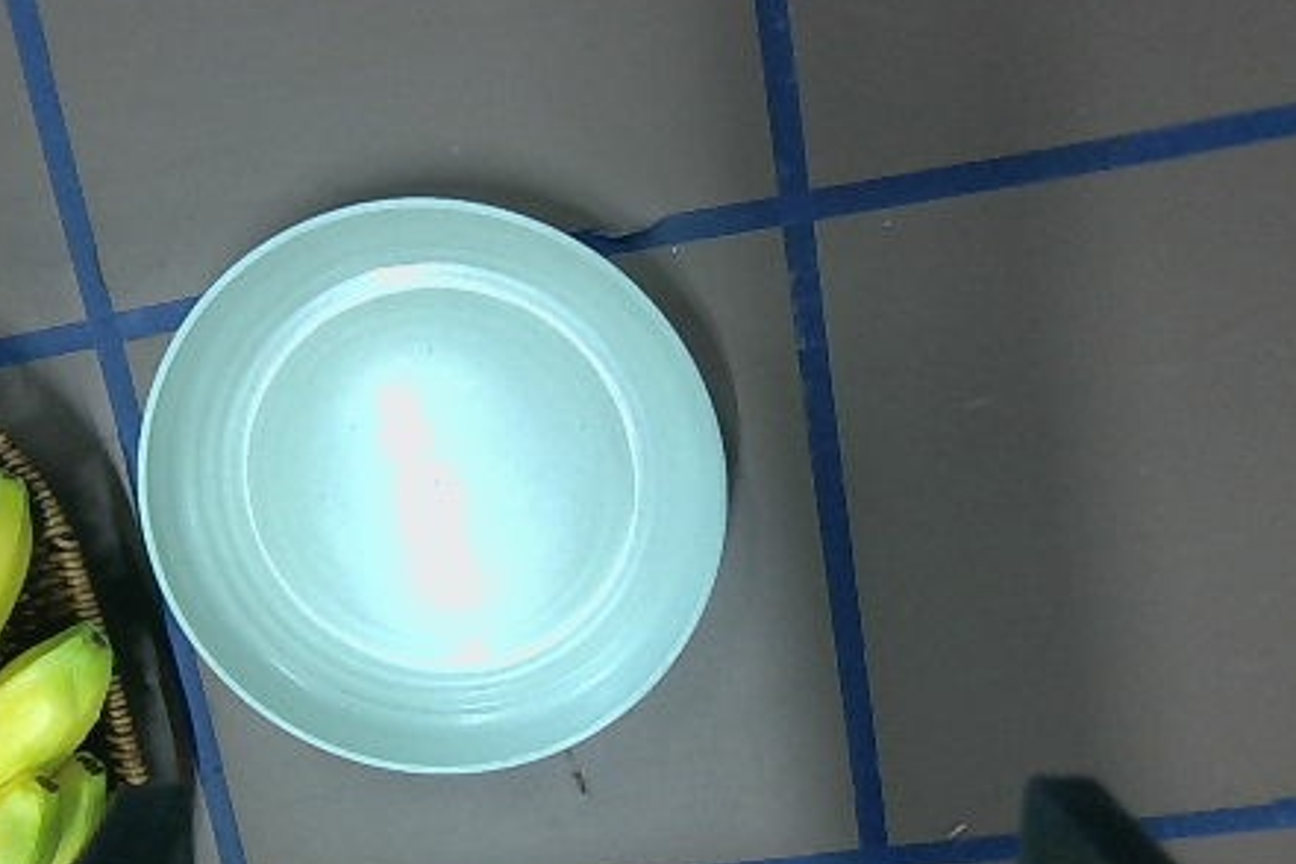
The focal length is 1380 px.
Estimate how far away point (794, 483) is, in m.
0.465
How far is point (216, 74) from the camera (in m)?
0.449
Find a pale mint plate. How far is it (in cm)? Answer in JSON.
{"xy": [433, 456], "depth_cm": 46.9}
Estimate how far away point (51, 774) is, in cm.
45.9
